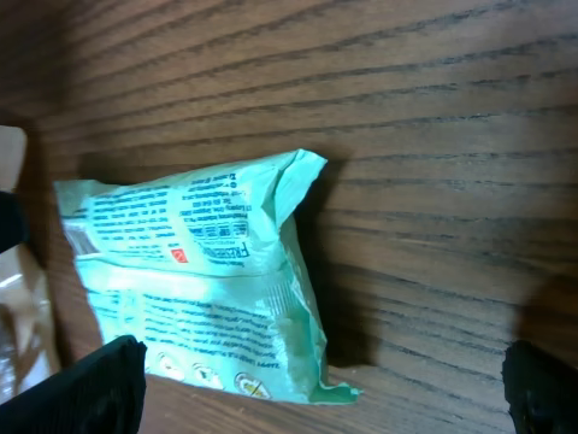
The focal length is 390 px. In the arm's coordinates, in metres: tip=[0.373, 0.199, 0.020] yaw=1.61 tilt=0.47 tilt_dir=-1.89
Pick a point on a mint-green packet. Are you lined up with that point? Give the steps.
Mint-green packet: at (184, 240)
Going straight down, the gripper lands at: (373, 308)
Error right in the image ≈ -0.049 m
Error up in the image ≈ 0.022 m
Image right, in the arm's axes = (cos(yaw), sin(yaw)) = (cos(1.61), sin(1.61)) = (-0.039, 0.999)
Image up, in the arm's axes = (-sin(yaw), cos(yaw)) = (-0.999, -0.039)
Move = error right · image right + error up · image up = -0.049 · (-0.039, 0.999) + 0.022 · (-0.999, -0.039) = (-0.020, -0.050) m
Target = tip + move = (0.373, 0.199) + (-0.020, -0.050) = (0.353, 0.149) m
Length of the move = √((-0.020)² + (-0.050)²) = 0.054 m
Lined up (within 0.02 m)? 0.054 ≥ 0.02, so no
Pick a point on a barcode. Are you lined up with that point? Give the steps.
Barcode: at (82, 246)
Going straight down, the gripper lands at: (373, 308)
Error right in the image ≈ -0.108 m
Error up in the image ≈ 0.009 m
Image right, in the arm's axes = (cos(yaw), sin(yaw)) = (cos(1.61), sin(1.61)) = (-0.039, 0.999)
Image up, in the arm's axes = (-sin(yaw), cos(yaw)) = (-0.999, -0.039)
Move = error right · image right + error up · image up = -0.108 · (-0.039, 0.999) + 0.009 · (-0.999, -0.039) = (-0.005, -0.108) m
Target = tip + move = (0.373, 0.199) + (-0.005, -0.108) = (0.368, 0.091) m
Length of the move = √((-0.005)² + (-0.108)²) = 0.108 m
Lined up (within 0.02 m)? 0.108 ≥ 0.02, so no
